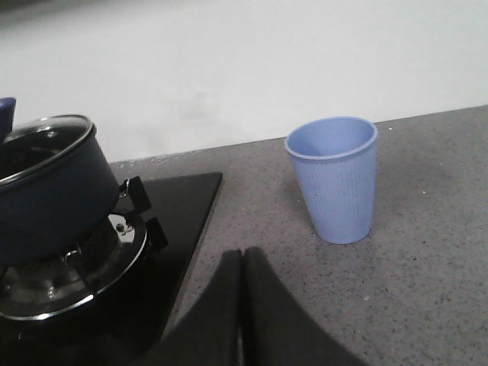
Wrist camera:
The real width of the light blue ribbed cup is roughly 2.6in.
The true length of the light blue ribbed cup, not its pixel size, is 4.7in.
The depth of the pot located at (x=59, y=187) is 13.2in.
